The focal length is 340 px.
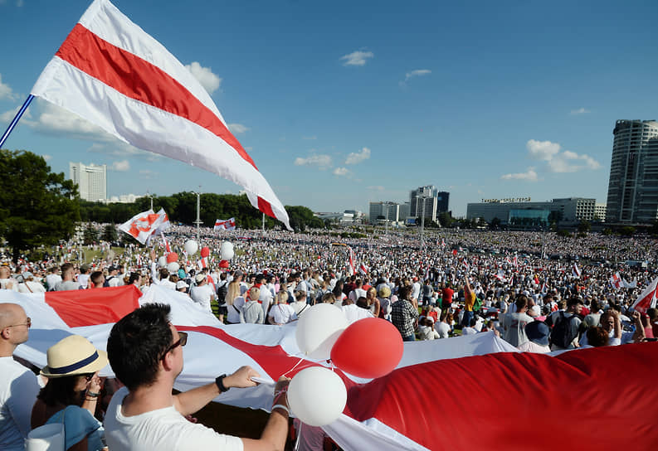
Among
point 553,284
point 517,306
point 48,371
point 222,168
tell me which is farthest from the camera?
point 553,284

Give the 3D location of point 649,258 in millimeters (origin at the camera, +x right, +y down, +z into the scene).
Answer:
(40841, 4179, 42719)

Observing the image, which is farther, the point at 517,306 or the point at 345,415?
the point at 517,306

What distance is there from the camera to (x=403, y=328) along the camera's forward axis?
5406 millimetres

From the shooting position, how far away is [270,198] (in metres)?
2.98

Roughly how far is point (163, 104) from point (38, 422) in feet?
8.20

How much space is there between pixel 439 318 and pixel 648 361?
7676 millimetres

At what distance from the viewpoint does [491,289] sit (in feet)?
53.0

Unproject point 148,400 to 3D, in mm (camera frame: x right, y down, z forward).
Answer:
(-728, 710, 1354)

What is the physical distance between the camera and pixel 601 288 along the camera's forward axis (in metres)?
20.2

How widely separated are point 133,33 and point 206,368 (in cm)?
309

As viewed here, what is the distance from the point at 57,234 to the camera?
75.8 feet

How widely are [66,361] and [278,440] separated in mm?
1312

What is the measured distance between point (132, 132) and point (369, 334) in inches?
104

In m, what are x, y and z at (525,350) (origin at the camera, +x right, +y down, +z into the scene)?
(2.55, 1.62, 4.35)

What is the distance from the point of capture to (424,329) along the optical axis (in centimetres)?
609

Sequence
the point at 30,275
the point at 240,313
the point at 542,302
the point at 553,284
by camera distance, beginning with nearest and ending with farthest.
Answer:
the point at 240,313 < the point at 30,275 < the point at 542,302 < the point at 553,284

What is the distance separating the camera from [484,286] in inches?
720

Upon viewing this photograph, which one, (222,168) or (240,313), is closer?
(222,168)

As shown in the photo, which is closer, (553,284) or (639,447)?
(639,447)

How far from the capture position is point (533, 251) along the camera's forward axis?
158ft

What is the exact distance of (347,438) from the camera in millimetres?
1978

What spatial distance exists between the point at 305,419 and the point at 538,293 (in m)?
18.5
